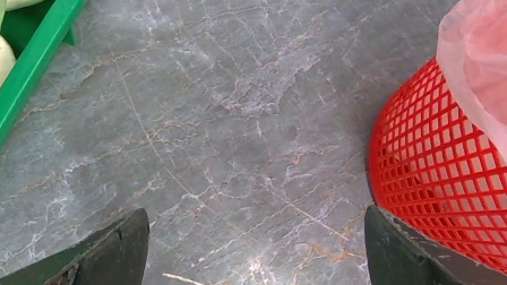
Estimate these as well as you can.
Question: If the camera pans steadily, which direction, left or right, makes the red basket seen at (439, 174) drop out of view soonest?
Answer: left

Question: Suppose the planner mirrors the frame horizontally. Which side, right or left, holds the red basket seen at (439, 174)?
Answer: left

